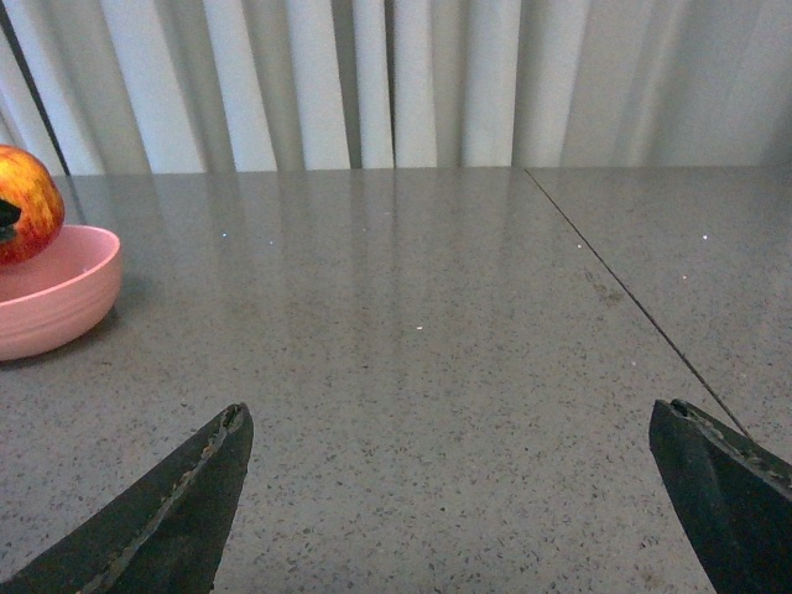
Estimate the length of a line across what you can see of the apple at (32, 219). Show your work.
True size ≈ 6.9 cm
Opposite edges: (32, 155), (32, 256)
Apparent size = 256 - 155 = 101 px
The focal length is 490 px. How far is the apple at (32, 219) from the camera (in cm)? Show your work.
Distance = focal length · true size / apparent size = 490 · 6.9 / 101 = 33.5 cm
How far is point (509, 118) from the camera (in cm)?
70.1
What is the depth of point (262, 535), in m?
0.213
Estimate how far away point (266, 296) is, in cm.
39.7
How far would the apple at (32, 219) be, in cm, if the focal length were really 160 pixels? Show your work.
Distance = focal length · true size / apparent size = 160 · 6.9 / 101 = 10.9 cm
